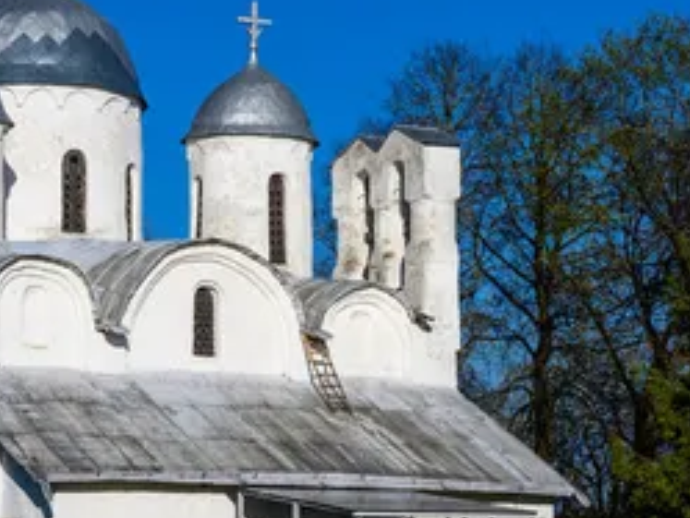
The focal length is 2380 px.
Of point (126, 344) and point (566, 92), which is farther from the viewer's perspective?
point (566, 92)

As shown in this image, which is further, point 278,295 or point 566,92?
point 566,92

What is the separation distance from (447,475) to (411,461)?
53 cm

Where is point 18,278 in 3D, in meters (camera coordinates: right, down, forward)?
(-4.26, 0.25, 31.02)

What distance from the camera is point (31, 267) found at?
31.2 meters

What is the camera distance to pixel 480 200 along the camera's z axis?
4307 centimetres

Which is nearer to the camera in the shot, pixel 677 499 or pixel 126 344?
pixel 677 499

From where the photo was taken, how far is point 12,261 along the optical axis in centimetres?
3097

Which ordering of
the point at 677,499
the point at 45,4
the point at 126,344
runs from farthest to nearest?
the point at 45,4 > the point at 126,344 > the point at 677,499

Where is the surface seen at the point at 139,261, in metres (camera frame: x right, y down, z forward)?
(-2.81, 0.04, 32.56)

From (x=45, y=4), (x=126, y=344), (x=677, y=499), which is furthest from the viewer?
(x=45, y=4)

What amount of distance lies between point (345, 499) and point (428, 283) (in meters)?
6.19

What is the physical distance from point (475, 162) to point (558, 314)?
3143 millimetres

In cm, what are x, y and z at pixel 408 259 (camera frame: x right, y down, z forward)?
(94, 0, 3507)

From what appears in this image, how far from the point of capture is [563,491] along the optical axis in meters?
31.7

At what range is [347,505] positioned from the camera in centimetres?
2872

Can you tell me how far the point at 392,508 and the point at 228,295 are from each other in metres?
5.18

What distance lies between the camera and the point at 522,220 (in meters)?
42.8

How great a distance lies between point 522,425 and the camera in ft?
144

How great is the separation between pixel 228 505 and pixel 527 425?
15272mm

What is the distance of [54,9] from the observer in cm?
3776

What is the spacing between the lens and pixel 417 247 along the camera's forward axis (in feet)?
114

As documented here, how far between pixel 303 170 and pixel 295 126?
713 millimetres
